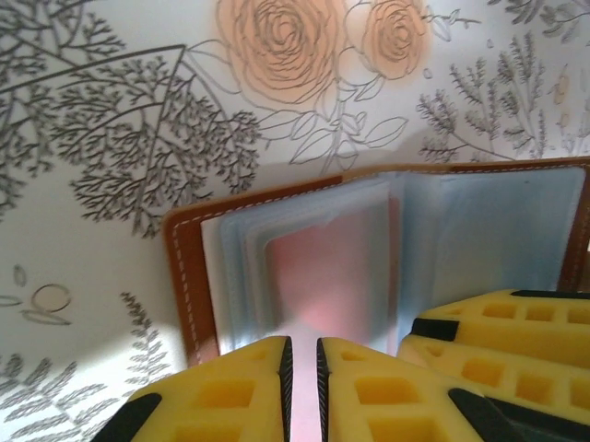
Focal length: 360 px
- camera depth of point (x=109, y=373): 9.7 cm.
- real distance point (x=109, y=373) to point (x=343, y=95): 10.6 cm.
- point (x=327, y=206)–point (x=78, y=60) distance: 6.9 cm.
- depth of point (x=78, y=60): 7.5 cm.
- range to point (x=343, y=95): 11.3 cm.
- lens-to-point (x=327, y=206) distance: 10.5 cm.
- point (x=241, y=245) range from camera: 9.5 cm.
